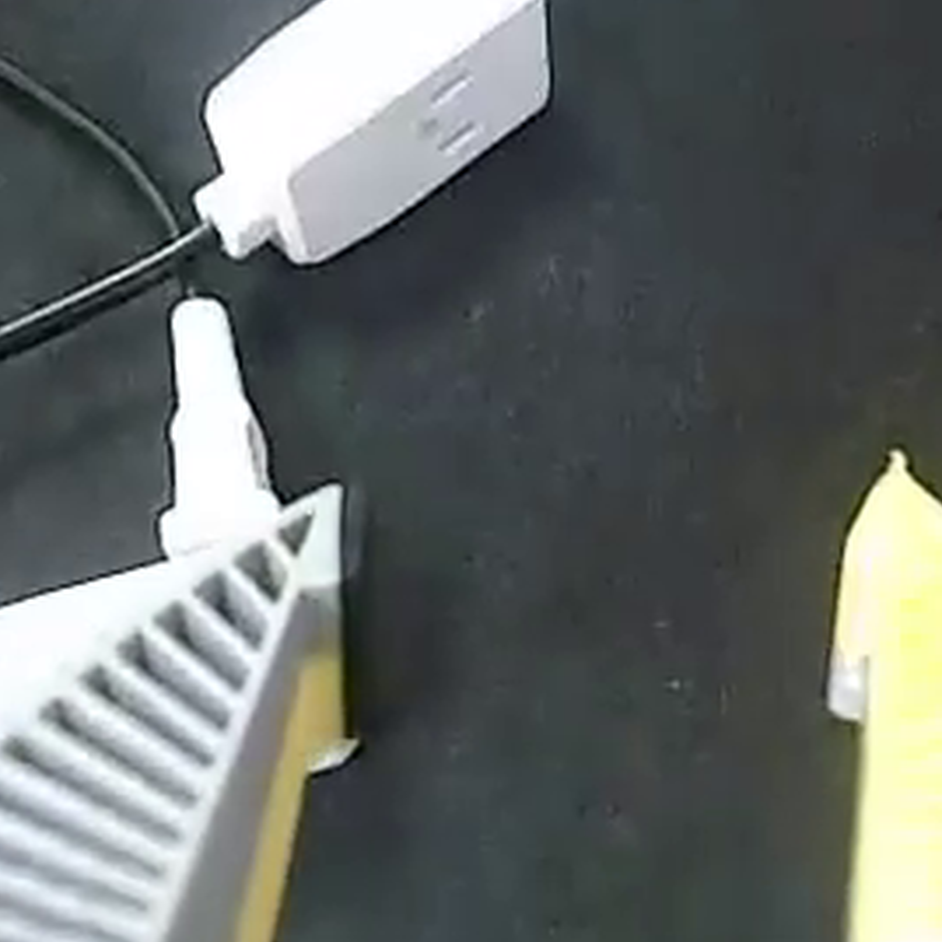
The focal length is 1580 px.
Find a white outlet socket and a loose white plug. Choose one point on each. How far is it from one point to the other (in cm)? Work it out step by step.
White outlet socket: pixel (393, 89), depth ~ 22.4 cm
Loose white plug: pixel (211, 428), depth ~ 20.8 cm
Difference in the image plane ~ 5.2 cm
Depth difference = 22.4 - 20.8 = 1.6 cm
Distance = sqrt(difference in the image plane**2 + depth difference**2) = sqrt(5.2**2 + 1.6**2) = 5.4 cm
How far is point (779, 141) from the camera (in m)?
0.244
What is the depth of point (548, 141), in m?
0.249
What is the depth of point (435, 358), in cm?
23.2
